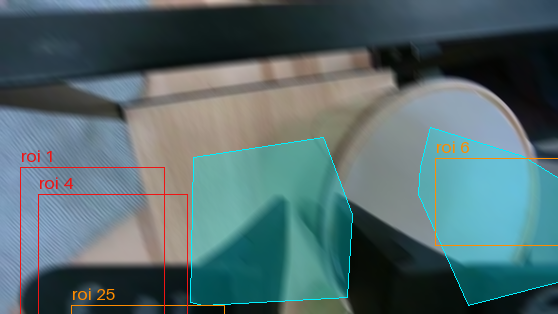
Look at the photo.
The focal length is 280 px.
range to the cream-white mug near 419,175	0.14 meters.
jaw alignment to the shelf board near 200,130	Left by 0.06 meters, up by 0.01 meters.
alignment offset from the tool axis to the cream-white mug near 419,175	Right by 0.06 meters, up by 0.00 meters.
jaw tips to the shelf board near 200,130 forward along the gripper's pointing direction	0.09 meters.
